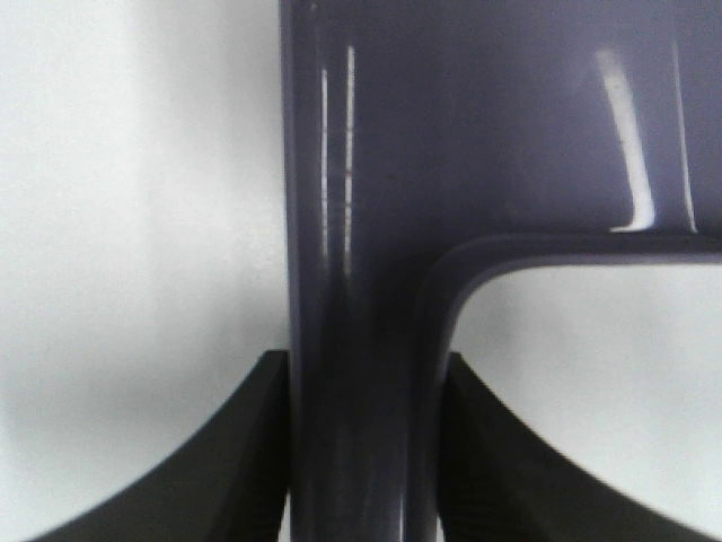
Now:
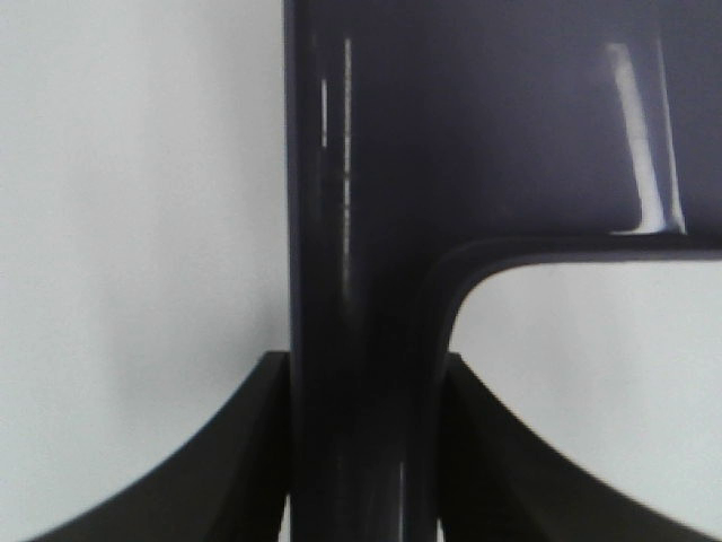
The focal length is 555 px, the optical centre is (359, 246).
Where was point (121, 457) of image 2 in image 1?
[48, 486]
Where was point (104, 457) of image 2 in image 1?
[24, 486]
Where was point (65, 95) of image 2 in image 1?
out of view
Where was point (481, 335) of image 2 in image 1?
[575, 308]
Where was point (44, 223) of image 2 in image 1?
out of view
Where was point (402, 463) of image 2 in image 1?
moved
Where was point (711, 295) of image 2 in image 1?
out of view
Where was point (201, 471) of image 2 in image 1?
on the gripper
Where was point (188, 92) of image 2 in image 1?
out of view
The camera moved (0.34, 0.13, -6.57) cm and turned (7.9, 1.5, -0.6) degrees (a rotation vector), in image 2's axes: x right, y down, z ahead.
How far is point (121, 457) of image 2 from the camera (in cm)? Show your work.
Match in image 1: (48, 486)
Lens distortion: small
Without the rotation = (48, 486) rotated by (-7.9, -1.5, 0.6) degrees = (1, 584)
Parallax in y = 584 - 457 = 127 px
Pixels from centre = 584 - 246 = 338 px
Depth = (focal length * move down - pixels from centre * move ahead) / parallax = (555 * 0.13 - 338 * (-6.57)) / 127 = (72.15 - (-2220.66)) / 127 = 2292.81 / 127 = 18.1 cm
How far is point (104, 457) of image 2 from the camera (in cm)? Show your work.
Match in image 1: (24, 486)
Lens distortion: small
Without the rotation = (24, 486) rotated by (-7.9, -1.5, 0.6) degrees = (-25, 584)
Parallax in x = -25 - 104 = -129 px
Pixels from centre = -25 - 359 = -384 px
Depth = (focal length * move right - pixels from centre * move ahead) / parallax = (555 * 0.34 - (-384) * (-6.57)) / (-129) = (188.7 - 2522.88) / (-129) = -2334.18 / (-129) = 18.1 cm
